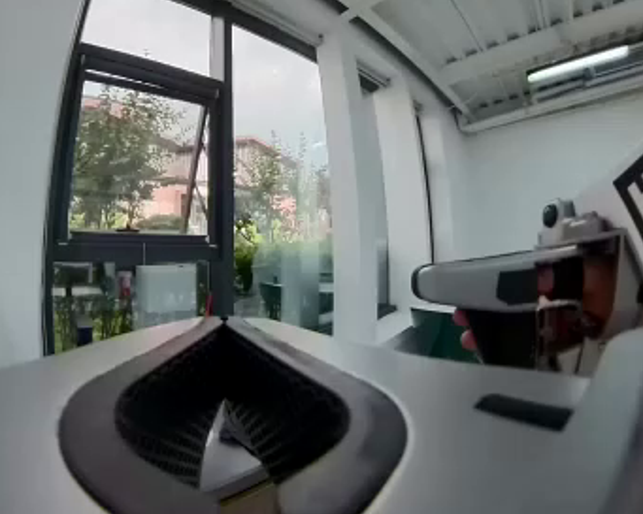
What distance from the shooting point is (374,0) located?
62.20 inches

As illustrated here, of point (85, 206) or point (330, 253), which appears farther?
point (330, 253)

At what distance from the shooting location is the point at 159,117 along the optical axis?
1067 millimetres

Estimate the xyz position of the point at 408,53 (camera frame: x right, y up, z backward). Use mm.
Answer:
(943, 1810, -2324)

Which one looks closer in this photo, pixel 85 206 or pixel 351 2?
pixel 85 206

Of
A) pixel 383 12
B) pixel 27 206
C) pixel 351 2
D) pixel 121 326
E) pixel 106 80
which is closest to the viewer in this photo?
pixel 27 206

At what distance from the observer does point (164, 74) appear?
0.978 meters

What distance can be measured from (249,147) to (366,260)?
0.993m

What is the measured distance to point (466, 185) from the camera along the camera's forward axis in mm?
4000

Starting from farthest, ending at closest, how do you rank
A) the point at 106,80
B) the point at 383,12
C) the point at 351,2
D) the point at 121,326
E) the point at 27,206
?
the point at 383,12 → the point at 351,2 → the point at 121,326 → the point at 106,80 → the point at 27,206

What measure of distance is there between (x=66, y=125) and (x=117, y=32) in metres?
0.620

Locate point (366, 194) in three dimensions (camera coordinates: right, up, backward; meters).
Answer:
(0.294, 0.381, -1.833)

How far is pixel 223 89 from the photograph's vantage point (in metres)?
1.205

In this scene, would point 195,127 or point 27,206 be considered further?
point 195,127

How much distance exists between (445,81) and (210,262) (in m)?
3.328

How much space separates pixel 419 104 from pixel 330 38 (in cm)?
156.1

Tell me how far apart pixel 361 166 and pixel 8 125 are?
1.786 metres

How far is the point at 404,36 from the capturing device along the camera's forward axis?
2.203m

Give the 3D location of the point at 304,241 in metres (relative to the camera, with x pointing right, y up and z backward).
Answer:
(-0.112, 0.101, -1.999)

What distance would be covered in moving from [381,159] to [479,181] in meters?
2.146

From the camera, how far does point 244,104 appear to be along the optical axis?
59.37 inches

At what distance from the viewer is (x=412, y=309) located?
2.102 meters

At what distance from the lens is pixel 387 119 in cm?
261.7
